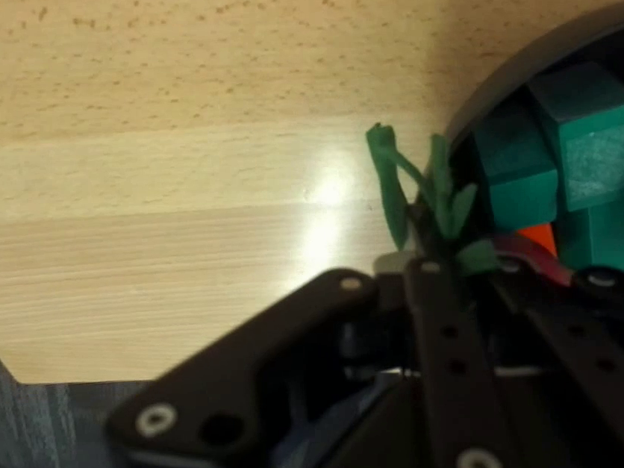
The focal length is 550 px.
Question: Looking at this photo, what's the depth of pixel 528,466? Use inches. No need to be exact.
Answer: 3 in.

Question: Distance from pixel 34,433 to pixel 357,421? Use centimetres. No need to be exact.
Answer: 196 cm.

